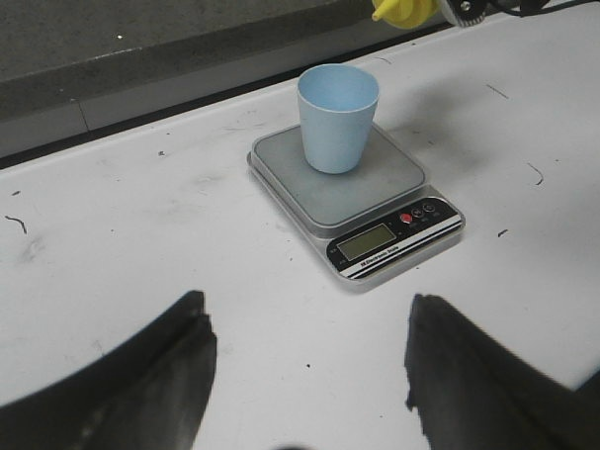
gripper translation to the cup = 0.025 meters to the right, 0.020 meters up, 0.378 meters forward.
tool tip to the scale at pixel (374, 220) along axis = 0.329 meters.
left or right from the fingertips to the scale = Right.
